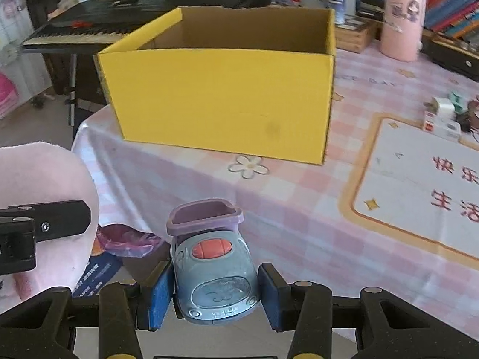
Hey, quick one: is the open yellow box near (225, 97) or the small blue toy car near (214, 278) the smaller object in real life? small blue toy car
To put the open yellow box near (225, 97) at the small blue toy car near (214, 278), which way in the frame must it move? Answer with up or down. down
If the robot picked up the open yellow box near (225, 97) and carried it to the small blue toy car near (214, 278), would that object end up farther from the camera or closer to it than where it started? closer
